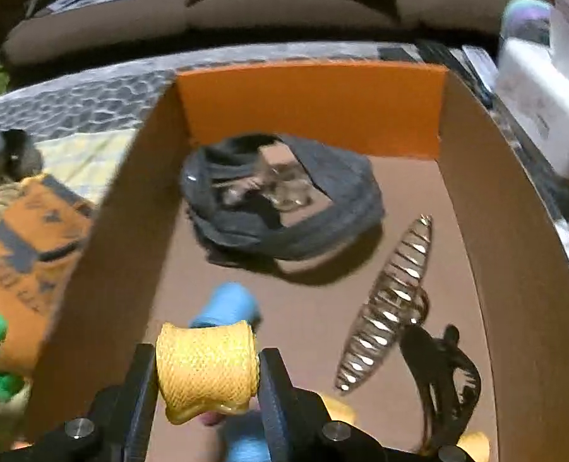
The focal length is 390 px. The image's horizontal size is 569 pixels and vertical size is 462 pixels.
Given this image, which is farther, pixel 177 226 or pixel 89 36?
pixel 89 36

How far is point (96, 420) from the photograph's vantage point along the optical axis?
73 mm

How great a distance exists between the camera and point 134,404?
81 mm

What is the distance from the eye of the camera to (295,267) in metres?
0.277

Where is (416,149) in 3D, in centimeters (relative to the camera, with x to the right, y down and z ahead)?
(12.8, -7.7, 35.2)

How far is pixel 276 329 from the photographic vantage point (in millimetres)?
243

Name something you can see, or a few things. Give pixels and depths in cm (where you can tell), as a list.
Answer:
- yellow hair roller (205,373): 10.5 cm
- gold spiral clip (390,306): 23.4 cm
- dark belt (283,202): 31.2 cm
- white tissue box (564,120)

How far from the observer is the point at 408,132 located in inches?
13.44

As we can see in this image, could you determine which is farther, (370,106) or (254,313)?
(370,106)

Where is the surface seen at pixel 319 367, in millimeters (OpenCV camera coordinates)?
(23, 82, 227)

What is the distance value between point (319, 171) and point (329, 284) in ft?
0.343

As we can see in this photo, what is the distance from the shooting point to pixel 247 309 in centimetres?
23.0

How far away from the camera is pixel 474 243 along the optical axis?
27.6 cm

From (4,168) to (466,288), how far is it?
426mm

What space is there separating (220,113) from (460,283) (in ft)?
0.787

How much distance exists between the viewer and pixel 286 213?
0.311 m

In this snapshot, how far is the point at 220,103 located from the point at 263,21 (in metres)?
0.547

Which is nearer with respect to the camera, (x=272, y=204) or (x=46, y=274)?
(x=46, y=274)
